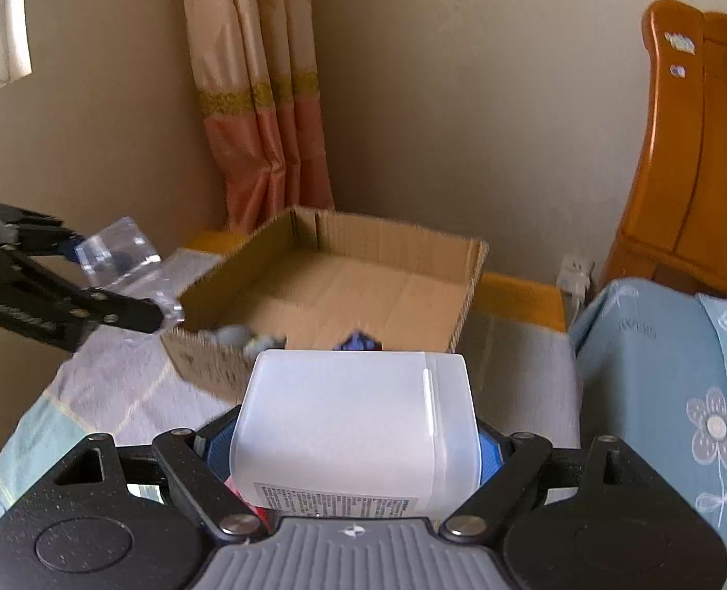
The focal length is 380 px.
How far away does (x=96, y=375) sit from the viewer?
35.0 cm

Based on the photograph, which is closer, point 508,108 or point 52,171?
point 52,171

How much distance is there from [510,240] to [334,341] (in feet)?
2.425

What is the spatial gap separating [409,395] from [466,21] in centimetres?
88.6

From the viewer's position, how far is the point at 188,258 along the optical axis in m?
0.525

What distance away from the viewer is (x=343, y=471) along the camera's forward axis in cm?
9.5

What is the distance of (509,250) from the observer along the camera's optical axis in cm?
97.2

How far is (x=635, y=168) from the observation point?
0.690 meters

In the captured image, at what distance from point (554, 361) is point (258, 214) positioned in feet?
2.138

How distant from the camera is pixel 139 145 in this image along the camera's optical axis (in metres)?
0.609

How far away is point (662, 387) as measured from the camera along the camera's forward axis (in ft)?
1.462

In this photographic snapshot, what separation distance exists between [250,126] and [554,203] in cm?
70.9

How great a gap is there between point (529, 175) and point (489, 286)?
518 millimetres

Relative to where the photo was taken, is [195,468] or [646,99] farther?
[646,99]

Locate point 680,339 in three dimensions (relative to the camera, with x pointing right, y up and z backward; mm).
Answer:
(568, -65, -510)

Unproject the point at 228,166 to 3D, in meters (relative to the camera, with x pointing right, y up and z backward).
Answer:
(-0.294, 0.288, -0.780)

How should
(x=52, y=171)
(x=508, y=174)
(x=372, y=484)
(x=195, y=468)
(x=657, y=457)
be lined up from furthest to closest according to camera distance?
(x=508, y=174)
(x=52, y=171)
(x=657, y=457)
(x=372, y=484)
(x=195, y=468)

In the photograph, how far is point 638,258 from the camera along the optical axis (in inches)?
24.82

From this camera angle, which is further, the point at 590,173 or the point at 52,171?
the point at 590,173

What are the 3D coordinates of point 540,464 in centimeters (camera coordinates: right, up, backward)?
(4.0, -3.7, -7.3)

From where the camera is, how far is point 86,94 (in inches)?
18.19

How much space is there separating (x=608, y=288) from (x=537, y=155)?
345 millimetres

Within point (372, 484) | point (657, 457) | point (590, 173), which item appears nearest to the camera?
point (372, 484)
